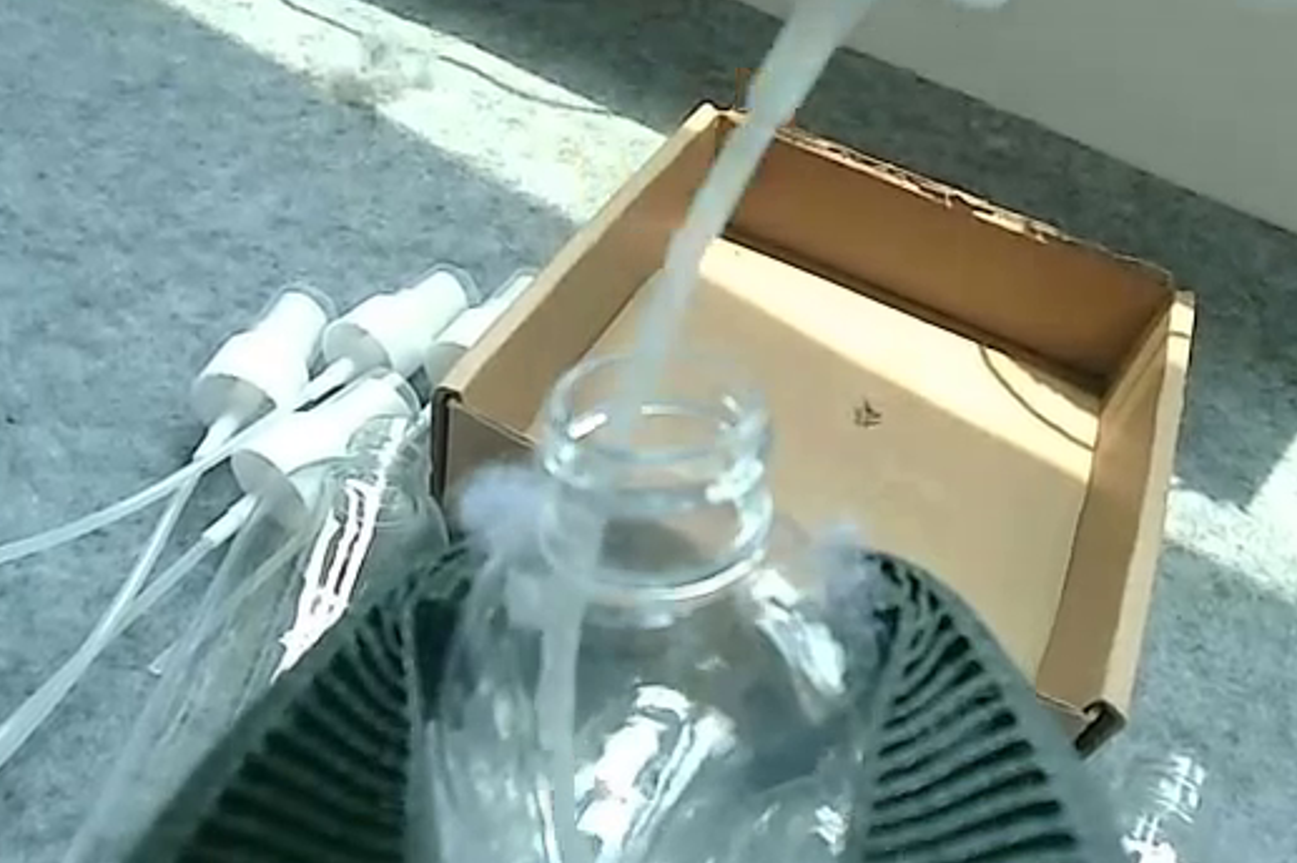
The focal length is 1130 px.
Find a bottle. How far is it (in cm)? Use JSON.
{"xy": [600, 781], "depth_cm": 10.2}
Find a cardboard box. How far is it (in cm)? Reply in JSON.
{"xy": [967, 372], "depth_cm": 33.9}
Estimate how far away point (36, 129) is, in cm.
34.7
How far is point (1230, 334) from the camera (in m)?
0.379
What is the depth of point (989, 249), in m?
0.343
